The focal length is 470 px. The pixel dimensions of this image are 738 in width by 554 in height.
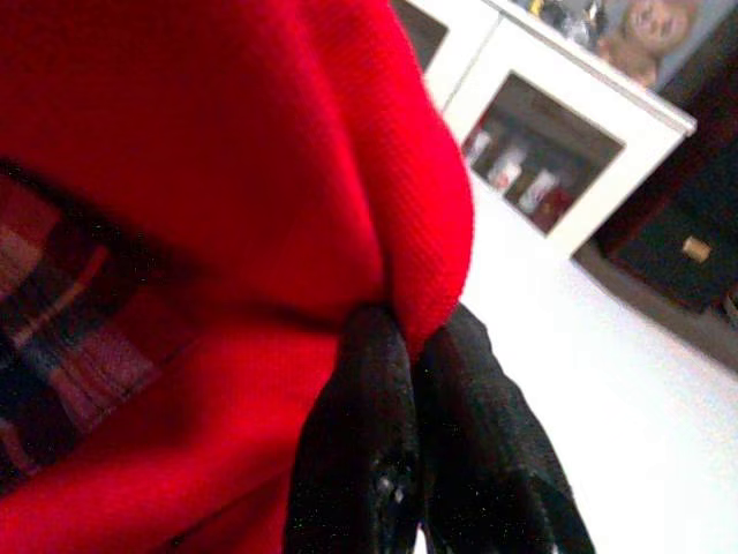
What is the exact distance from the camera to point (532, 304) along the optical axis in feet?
1.233

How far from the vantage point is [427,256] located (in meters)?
0.072

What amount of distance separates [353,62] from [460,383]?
0.048 metres

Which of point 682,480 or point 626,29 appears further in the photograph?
point 626,29

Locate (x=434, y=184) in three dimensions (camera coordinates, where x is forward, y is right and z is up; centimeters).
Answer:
(7.1, 1.0, 1.3)

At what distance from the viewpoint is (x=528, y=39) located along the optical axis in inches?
30.68

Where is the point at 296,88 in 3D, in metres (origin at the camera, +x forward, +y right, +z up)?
(0.066, -0.010, 0.026)

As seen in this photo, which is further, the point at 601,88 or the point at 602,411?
the point at 601,88

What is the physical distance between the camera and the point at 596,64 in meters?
0.774

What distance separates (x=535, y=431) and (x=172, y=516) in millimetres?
88

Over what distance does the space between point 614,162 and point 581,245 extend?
17.6cm

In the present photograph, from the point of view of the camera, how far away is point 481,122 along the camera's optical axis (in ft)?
2.877

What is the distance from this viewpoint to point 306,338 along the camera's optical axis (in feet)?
0.339

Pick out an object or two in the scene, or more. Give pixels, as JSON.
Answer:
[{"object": "red shirt", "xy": [232, 173]}]

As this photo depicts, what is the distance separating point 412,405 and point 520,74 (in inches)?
34.07

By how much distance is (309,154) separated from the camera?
71 mm

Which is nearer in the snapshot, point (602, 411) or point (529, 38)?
point (602, 411)

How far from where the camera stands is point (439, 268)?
7.2 cm
